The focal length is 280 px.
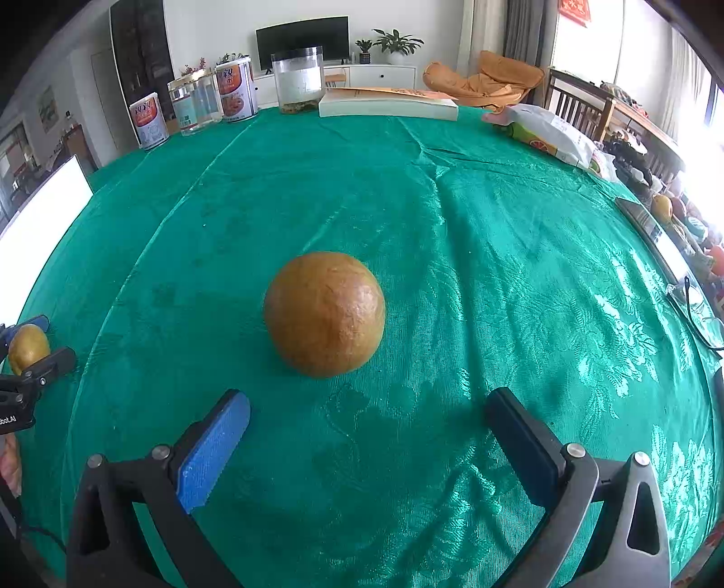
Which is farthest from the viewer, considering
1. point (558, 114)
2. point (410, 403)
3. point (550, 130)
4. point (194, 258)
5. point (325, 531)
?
point (558, 114)

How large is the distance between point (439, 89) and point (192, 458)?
1.955 meters

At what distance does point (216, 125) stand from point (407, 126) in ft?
1.160

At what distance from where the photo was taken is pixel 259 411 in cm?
10.8

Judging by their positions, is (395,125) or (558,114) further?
(558,114)

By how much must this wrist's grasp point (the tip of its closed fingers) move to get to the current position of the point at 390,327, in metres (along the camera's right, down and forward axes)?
(0.010, -0.029, 0.002)

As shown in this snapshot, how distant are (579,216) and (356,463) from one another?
270mm

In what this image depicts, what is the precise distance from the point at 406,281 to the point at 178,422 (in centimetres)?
13.7

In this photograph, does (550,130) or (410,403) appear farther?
(550,130)

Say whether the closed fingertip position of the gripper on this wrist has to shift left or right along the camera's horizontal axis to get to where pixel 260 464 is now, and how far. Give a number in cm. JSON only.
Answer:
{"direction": "left", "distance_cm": 4.4}

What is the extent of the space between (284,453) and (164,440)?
63 millimetres

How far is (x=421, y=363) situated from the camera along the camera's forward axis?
12.1 cm

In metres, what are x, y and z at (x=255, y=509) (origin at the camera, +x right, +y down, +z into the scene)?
(-0.044, 0.079, 0.083)

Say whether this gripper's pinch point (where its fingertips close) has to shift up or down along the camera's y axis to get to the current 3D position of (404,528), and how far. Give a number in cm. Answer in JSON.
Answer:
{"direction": "down", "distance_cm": 4.5}

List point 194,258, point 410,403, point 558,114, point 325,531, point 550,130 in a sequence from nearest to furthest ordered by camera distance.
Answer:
point 325,531
point 410,403
point 194,258
point 550,130
point 558,114

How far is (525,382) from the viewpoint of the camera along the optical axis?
0.369 feet

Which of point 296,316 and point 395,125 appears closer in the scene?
point 296,316

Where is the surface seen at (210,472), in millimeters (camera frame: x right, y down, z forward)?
(-51, 53, 70)

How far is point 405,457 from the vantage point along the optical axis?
97 mm

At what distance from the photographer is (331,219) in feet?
0.591

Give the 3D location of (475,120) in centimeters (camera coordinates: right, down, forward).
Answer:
(17.2, -30.1, 34.1)

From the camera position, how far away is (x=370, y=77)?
1.865 m

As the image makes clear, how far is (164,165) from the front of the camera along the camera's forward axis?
28.6cm

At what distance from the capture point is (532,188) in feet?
0.707

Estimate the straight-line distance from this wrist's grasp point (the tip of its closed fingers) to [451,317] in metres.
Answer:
0.053

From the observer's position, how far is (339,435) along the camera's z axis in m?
0.103

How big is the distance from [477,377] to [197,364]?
134 mm
